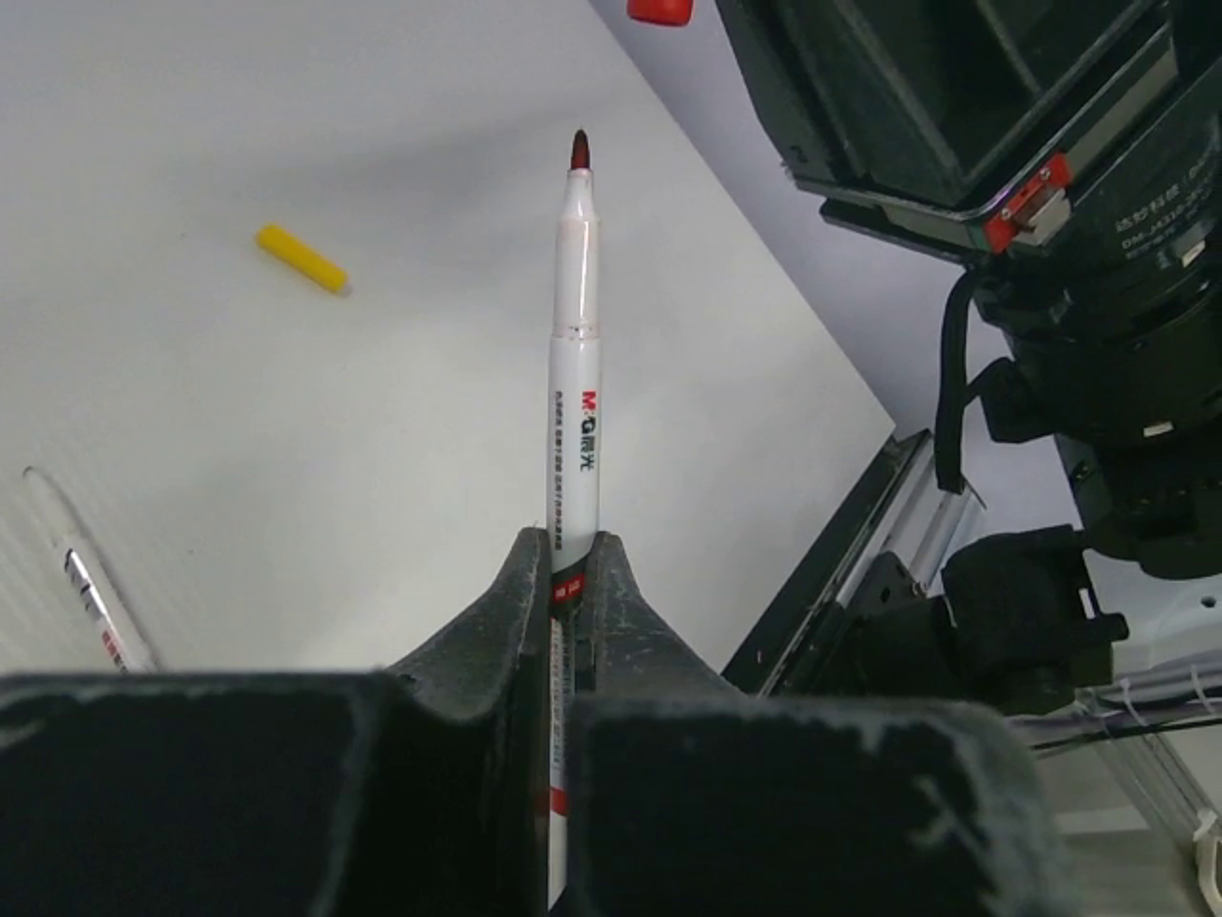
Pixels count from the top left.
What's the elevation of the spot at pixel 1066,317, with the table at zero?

24.6 cm

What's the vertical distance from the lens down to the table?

28.9 cm

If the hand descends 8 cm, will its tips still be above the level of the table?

yes

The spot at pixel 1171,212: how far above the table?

27.5 cm

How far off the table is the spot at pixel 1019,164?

26.4 cm

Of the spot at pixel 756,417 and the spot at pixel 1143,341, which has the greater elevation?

the spot at pixel 1143,341

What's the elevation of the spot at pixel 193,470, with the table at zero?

0.0 cm

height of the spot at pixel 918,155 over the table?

25.4 cm

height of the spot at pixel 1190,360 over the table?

26.0 cm

